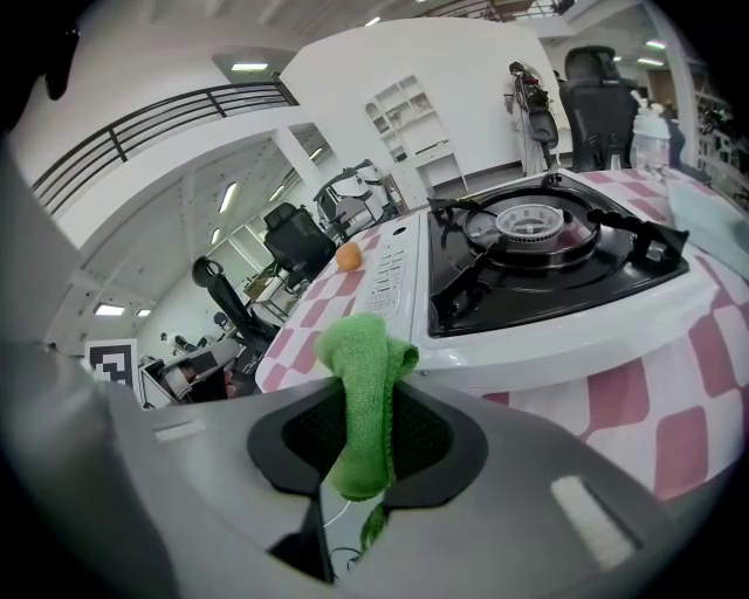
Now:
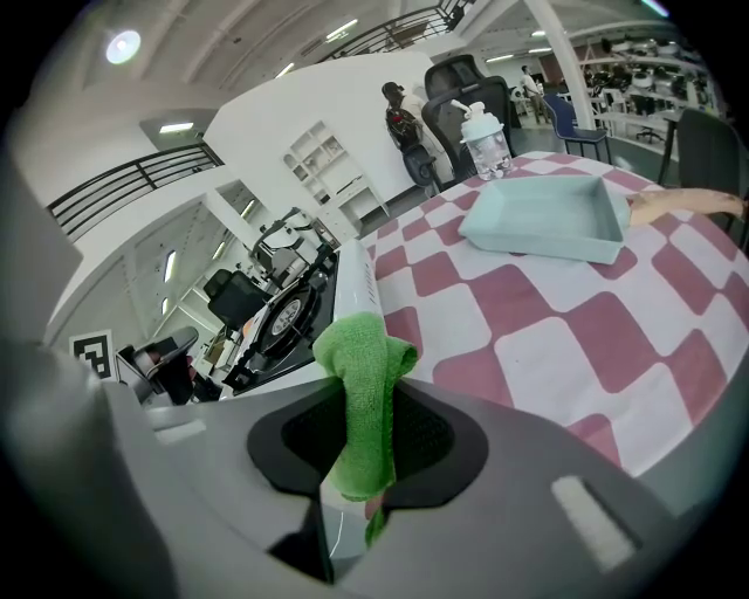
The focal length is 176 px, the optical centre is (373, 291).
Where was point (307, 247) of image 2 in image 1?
[374, 202]
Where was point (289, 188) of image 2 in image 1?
[366, 139]
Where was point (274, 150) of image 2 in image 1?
[356, 97]
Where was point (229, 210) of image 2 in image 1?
[299, 150]
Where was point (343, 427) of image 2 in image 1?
on the gripper
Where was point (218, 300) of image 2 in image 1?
[275, 233]
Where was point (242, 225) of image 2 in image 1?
[310, 167]
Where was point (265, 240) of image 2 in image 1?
[333, 185]
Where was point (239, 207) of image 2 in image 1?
[308, 150]
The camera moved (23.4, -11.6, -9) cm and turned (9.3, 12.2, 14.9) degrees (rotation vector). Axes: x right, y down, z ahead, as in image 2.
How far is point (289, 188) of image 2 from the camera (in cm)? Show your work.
Match in image 1: (366, 139)
Lens distortion: too large to triangulate
Depth ≈ 280.4 cm
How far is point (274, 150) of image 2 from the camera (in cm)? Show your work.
Match in image 1: (356, 97)
Lens distortion: too large to triangulate
Depth ≈ 231.6 cm
